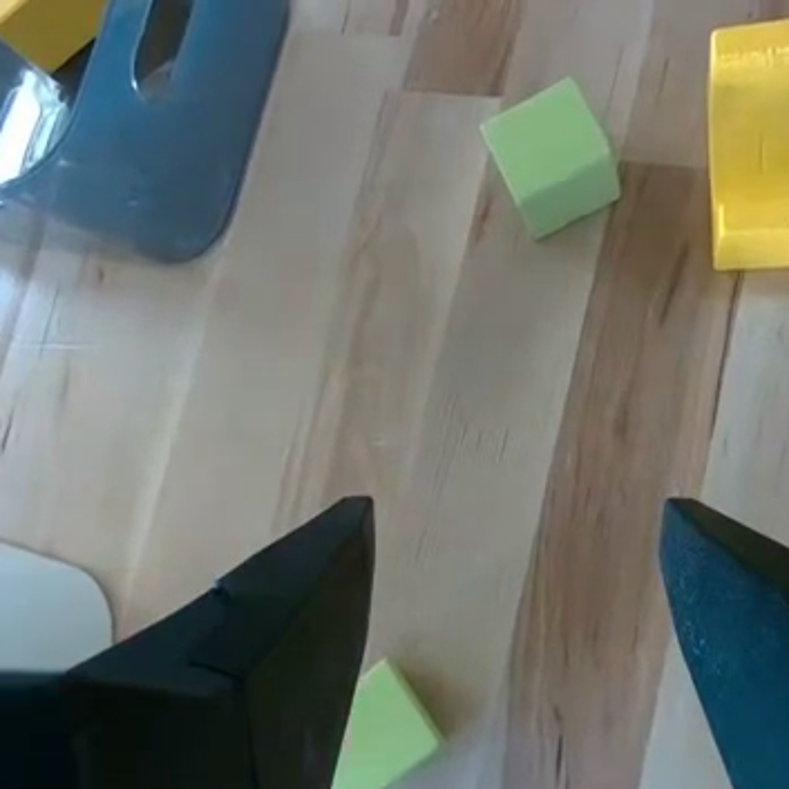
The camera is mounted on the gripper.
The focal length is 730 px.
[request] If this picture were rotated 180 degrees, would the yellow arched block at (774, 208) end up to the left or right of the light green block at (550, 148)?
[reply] left
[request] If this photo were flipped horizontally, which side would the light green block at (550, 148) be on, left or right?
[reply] left
